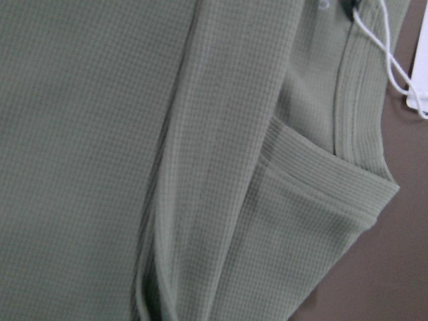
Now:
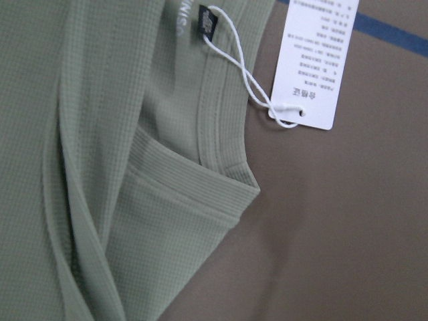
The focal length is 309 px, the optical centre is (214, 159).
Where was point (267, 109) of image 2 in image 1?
[404, 97]
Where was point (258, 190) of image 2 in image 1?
[397, 187]
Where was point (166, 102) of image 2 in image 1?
[303, 85]
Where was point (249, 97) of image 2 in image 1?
[389, 84]
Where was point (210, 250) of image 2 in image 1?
[340, 254]
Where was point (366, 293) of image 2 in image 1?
out of view
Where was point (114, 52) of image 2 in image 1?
[255, 24]
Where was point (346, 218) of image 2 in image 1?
out of view
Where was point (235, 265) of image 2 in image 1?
[360, 270]
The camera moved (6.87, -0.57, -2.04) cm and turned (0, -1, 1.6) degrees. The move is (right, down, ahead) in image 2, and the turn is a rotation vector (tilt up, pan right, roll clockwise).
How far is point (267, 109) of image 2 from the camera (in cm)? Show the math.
In image 1: (404, 97)
Lens distortion: small
Corrected for the turn = (404, 97) rotated by (0, 1, -1.6) degrees = (410, 91)
Shift in x = 410 - 267 = 143 px
Pixels from centre = 410 - 214 = 196 px
Depth = (focal length · move right - pixels from centre · move ahead) / shift = (309 · 6.87 - 196 · (-2.04)) / 143 = (2122.83 - (-399.84)) / 143 = 2522.67 / 143 = 17.6 cm
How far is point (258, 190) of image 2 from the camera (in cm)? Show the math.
In image 1: (397, 187)
Lens distortion: small
Corrected for the turn = (397, 187) rotated by (0, 1, -1.6) degrees = (405, 182)
Shift in x = 405 - 258 = 147 px
Pixels from centre = 405 - 214 = 191 px
Depth = (focal length · move right - pixels from centre · move ahead) / shift = (309 · 6.87 - 191 · (-2.04)) / 147 = (2122.83 - (-389.64)) / 147 = 2512.47 / 147 = 17.1 cm
